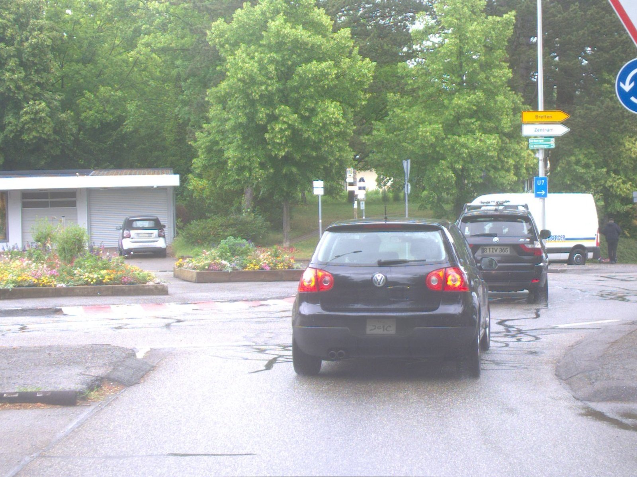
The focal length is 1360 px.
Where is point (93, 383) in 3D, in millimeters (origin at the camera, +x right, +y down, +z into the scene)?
(-1918, 1232, 11643)

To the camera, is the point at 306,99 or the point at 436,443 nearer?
the point at 436,443

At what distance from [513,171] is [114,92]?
27.6 metres

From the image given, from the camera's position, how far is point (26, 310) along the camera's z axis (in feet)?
73.1

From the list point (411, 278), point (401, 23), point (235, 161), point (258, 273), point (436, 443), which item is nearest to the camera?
point (436, 443)

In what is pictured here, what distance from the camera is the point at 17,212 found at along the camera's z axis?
57.5m

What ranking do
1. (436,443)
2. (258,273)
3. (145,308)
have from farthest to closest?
(258,273), (145,308), (436,443)

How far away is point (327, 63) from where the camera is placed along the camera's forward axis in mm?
47475

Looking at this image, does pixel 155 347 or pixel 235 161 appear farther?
pixel 235 161

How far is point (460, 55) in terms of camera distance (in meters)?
51.9

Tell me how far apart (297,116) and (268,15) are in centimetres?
423

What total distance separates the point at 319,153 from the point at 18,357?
116 ft

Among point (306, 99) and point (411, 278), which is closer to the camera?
point (411, 278)

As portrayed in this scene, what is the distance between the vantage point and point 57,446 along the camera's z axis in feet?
29.7

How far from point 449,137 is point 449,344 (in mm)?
40015

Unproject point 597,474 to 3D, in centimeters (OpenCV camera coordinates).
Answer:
(162, 136, 792)

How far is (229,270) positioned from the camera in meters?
28.9

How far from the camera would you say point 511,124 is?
5191 cm

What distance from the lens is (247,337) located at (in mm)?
16639

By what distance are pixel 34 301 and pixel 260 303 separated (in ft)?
12.6

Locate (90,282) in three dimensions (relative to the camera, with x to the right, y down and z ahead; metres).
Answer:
(-4.11, 0.79, 24.56)

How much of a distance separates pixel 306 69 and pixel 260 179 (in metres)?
4.43

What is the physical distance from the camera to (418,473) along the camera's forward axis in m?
8.08
